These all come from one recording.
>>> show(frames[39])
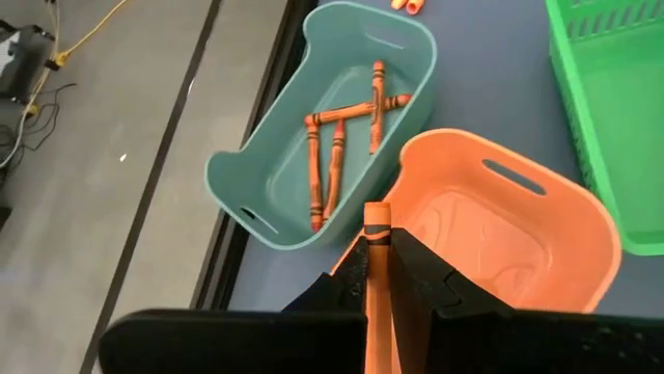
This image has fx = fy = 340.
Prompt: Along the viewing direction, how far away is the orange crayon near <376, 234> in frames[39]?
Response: 0.100m

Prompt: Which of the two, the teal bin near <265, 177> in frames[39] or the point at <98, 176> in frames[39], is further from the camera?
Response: The point at <98, 176> in frames[39]

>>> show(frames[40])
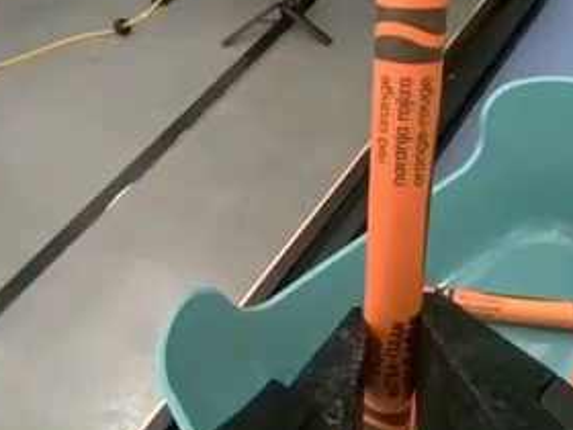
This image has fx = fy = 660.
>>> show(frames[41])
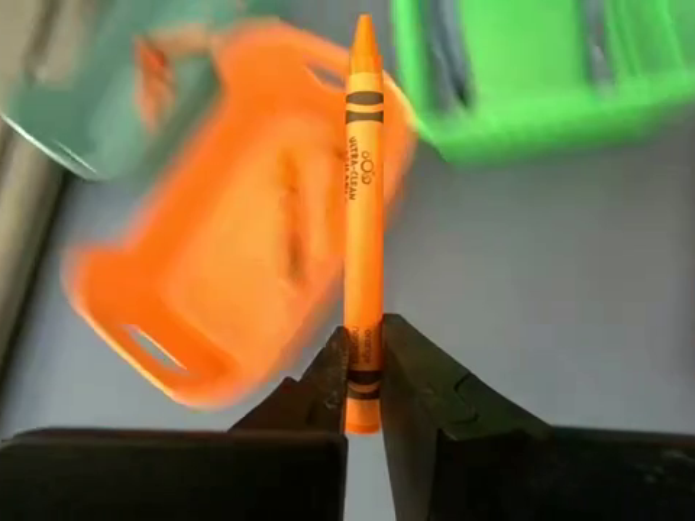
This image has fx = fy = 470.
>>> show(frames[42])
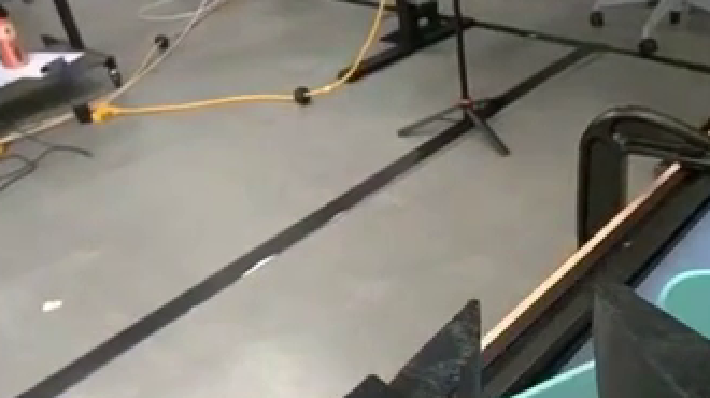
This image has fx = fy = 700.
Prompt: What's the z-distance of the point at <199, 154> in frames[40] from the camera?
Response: 1.800m

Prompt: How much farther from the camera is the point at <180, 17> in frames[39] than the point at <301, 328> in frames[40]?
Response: 1.614m

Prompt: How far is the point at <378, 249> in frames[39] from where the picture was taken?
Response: 0.094m

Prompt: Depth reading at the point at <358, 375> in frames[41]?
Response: 0.089m

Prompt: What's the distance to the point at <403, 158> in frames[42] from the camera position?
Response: 2.143m

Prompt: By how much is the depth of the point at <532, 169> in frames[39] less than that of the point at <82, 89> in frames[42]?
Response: 2.886m

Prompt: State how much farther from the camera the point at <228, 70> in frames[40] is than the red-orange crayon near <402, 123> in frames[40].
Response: 2.004m

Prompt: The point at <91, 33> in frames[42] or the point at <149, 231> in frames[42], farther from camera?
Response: The point at <91, 33> in frames[42]

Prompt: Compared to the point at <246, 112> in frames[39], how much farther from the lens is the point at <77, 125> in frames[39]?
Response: 0.462m

